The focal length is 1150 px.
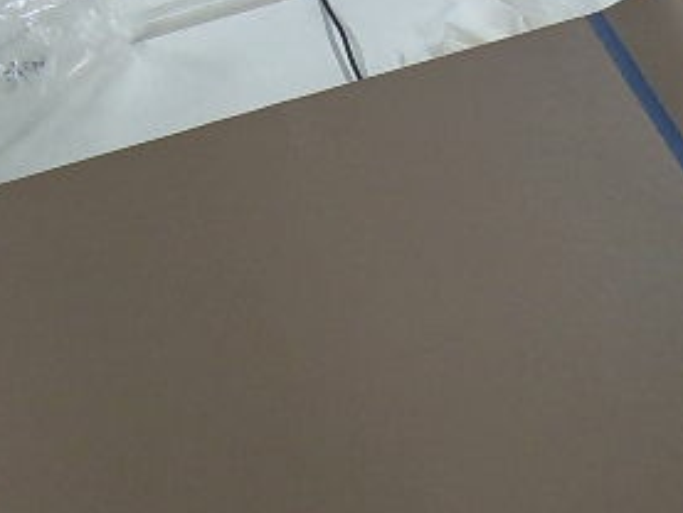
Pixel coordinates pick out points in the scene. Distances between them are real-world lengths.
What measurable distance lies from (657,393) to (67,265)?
301 mm

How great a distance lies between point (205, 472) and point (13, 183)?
203mm

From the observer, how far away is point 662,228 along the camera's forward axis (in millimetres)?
589

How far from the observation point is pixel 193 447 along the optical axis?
533 millimetres

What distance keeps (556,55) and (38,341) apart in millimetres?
325

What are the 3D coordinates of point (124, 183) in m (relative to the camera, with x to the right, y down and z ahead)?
(-0.115, -0.038, 0.622)

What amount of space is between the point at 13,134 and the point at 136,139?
0.256 feet

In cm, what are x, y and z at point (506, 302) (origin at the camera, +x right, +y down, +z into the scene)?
(8.2, 2.3, 56.9)

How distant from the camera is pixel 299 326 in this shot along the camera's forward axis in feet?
1.860

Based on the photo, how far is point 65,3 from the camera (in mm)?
818

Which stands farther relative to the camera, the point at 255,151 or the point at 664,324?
the point at 255,151

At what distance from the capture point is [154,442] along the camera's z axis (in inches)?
21.08

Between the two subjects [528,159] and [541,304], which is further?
[528,159]

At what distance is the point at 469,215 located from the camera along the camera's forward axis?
600mm

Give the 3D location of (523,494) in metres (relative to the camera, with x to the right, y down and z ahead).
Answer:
(0.083, 0.108, 0.510)

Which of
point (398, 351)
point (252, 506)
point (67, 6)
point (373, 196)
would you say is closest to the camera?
point (252, 506)

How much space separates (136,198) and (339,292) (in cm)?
12.3

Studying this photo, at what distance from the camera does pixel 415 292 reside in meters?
0.575

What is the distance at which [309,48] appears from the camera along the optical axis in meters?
0.817

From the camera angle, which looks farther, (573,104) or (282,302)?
(573,104)

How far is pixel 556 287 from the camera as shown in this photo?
57.2 centimetres

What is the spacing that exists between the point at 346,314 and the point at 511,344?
0.083m

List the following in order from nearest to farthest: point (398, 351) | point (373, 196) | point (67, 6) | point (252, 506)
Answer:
point (252, 506) < point (398, 351) < point (373, 196) < point (67, 6)
